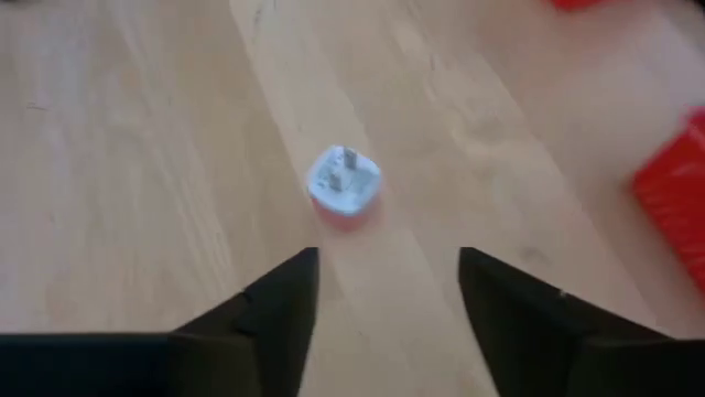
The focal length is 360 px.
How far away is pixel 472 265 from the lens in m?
0.095

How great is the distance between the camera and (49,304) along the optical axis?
0.176m

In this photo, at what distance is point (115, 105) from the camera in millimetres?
217

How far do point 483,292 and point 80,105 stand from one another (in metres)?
0.252

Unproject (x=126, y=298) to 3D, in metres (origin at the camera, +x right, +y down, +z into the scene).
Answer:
(-0.115, 0.049, 0.177)

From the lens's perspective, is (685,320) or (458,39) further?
(458,39)

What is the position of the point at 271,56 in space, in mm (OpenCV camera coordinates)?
(-54, -93, 230)

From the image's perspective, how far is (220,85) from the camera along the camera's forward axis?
222 mm

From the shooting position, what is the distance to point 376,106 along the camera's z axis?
0.217m

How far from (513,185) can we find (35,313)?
0.256 meters

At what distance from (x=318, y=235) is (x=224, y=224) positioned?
5.1 centimetres

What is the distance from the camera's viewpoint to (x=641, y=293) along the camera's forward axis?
0.178 metres

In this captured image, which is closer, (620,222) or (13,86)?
(620,222)

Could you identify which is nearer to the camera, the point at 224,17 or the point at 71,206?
the point at 71,206

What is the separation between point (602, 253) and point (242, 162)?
20.0 centimetres

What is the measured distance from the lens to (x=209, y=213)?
193 mm

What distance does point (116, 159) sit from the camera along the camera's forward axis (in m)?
0.205

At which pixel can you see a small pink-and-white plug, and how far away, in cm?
[344, 181], 16.3 cm
